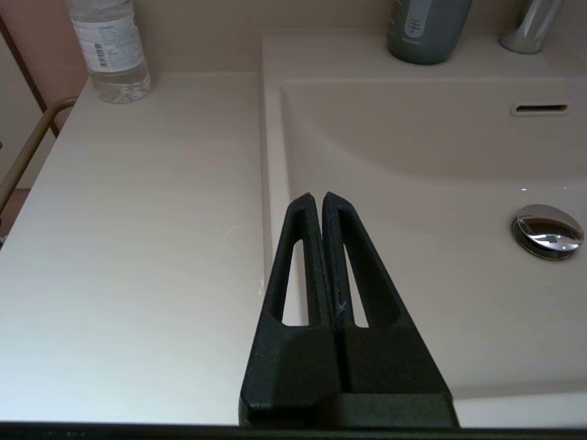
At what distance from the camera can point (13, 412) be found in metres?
0.23

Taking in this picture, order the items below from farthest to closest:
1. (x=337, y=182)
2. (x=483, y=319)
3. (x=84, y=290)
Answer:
(x=337, y=182)
(x=483, y=319)
(x=84, y=290)

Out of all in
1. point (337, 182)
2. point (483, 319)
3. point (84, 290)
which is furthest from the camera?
point (337, 182)

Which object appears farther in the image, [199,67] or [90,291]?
[199,67]

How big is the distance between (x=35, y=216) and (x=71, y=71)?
269 mm

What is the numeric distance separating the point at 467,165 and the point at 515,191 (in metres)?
0.07

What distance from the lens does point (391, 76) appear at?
417mm

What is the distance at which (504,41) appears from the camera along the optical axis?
463 millimetres

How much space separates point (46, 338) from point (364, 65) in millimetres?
389

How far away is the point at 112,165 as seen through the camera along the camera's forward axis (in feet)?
1.27

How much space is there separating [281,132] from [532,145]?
312mm

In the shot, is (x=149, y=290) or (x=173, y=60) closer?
(x=149, y=290)

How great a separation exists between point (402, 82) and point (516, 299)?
0.24 m

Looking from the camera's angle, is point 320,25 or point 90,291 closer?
point 90,291

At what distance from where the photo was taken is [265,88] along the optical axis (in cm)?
39.0

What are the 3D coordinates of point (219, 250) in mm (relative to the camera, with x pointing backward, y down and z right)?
(-321, 26, -60)

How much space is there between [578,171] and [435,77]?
21.1 centimetres

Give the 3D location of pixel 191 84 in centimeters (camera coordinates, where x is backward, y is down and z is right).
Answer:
(-49.4, -17.1, -12.9)

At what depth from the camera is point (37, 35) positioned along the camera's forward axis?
0.47 m

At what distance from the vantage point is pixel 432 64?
435 mm

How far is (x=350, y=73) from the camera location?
16.56 inches

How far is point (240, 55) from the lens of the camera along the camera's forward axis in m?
0.50

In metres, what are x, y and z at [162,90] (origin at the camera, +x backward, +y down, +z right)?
(-0.482, -0.159, -0.162)
